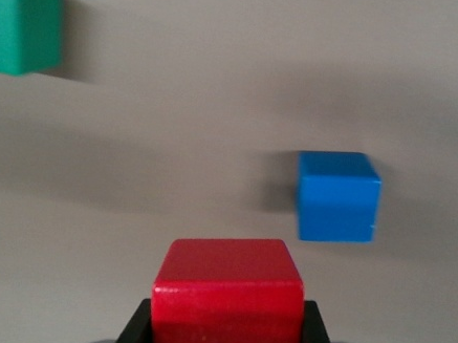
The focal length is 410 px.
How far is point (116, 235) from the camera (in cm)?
32.5
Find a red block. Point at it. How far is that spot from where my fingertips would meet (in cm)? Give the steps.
Where the fingertips would meet: at (232, 322), depth ≈ 16.4 cm
Red block: at (227, 296), depth ≈ 12.9 cm
Ahead = object depth - fingertip depth = 12.9 - 16.4 = -3.5 cm
Right of the fingertips ≈ 0.1 cm
Down from the fingertips ≈ -2.1 cm
Distance = √(ahead² + right² + down²) = √((-3.5)² + 0.1² + (-2.1)²) = 4.1 cm
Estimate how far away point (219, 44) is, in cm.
26.8
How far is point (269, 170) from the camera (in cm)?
30.1
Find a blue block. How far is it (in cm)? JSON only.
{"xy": [339, 183], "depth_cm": 25.5}
